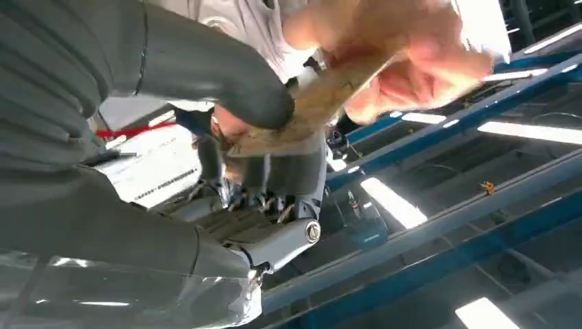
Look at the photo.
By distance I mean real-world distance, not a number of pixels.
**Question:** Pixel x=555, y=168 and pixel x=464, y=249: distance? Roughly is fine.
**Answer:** 3 feet

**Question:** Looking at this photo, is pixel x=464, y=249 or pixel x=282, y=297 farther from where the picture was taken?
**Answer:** Pixel x=282, y=297

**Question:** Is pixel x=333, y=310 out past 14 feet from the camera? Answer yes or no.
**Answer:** No

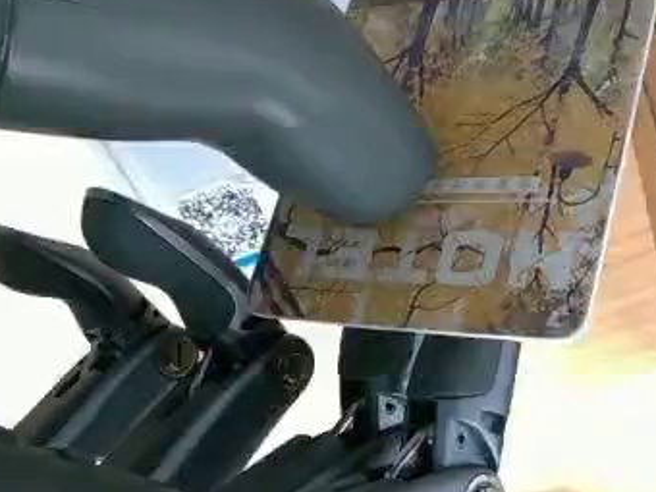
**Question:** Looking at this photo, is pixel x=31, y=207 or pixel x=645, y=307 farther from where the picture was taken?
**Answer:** Pixel x=645, y=307

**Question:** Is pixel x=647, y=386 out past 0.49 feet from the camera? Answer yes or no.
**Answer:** Yes

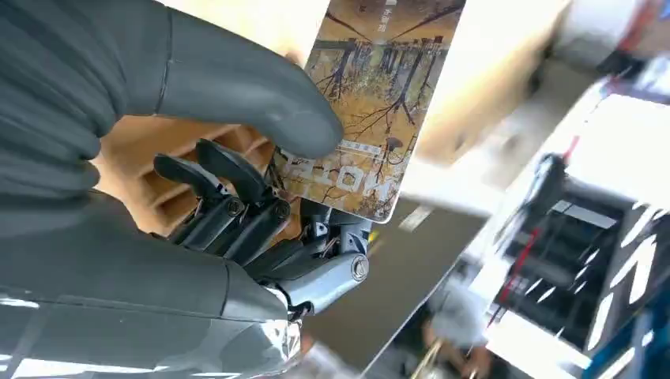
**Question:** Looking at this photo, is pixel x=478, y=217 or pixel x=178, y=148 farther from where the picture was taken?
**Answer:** Pixel x=478, y=217

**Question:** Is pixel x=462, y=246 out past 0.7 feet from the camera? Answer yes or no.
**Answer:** Yes

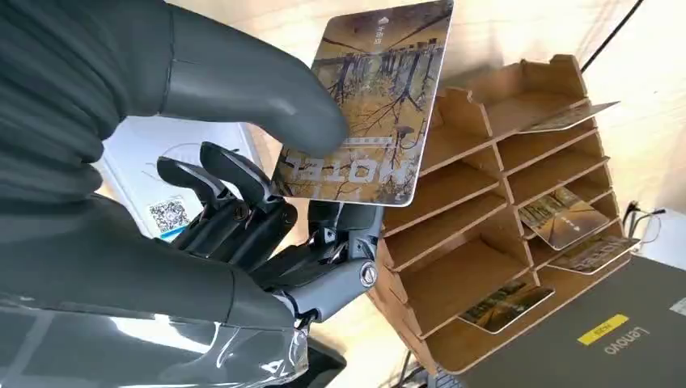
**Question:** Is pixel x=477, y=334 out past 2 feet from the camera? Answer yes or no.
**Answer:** No

